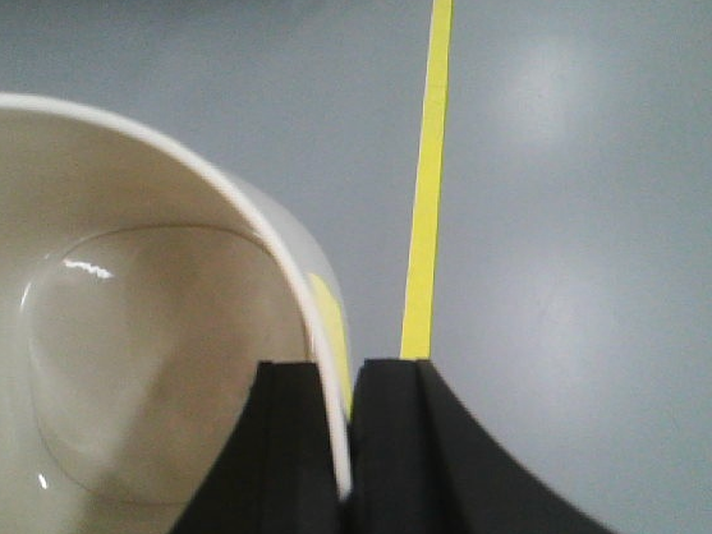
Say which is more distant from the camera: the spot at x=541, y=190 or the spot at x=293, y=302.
spot at x=541, y=190
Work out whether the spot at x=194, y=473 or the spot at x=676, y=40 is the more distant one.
spot at x=676, y=40
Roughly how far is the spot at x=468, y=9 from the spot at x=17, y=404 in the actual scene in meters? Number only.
1.572
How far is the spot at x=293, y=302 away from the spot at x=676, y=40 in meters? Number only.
1.895
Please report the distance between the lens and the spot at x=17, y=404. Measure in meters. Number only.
0.216
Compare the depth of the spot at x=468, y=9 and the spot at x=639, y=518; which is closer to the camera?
spot at x=639, y=518
